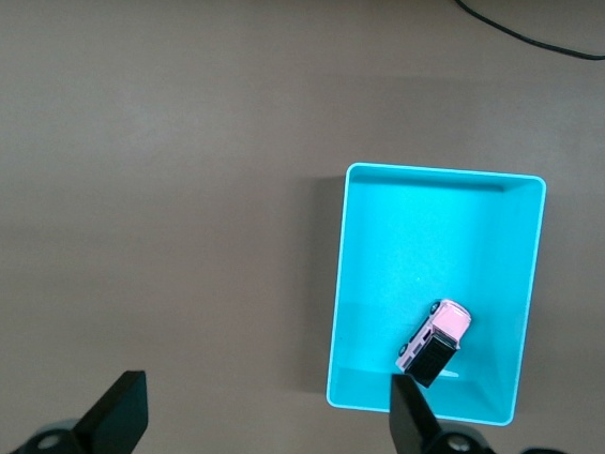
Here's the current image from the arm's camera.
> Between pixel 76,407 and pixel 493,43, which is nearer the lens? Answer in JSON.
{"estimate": "pixel 493,43"}
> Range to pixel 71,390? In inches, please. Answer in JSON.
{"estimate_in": 26.5}
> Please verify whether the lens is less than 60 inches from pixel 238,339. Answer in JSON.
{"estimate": true}
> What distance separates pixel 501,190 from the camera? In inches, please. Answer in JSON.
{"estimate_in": 23.1}
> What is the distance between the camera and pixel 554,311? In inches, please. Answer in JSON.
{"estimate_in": 23.5}
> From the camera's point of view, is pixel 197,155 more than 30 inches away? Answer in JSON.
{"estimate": false}
